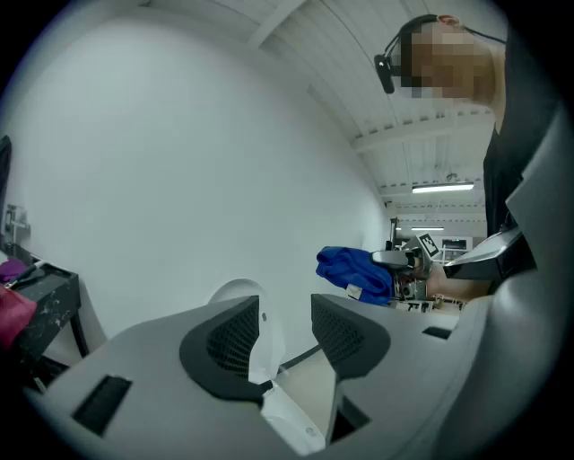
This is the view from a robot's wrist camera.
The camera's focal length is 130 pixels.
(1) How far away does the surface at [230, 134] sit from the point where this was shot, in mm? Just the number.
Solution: 583
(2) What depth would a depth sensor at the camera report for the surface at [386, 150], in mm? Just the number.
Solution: 1599
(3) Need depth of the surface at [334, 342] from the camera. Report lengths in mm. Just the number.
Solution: 79
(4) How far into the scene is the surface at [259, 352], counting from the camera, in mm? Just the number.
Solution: 487
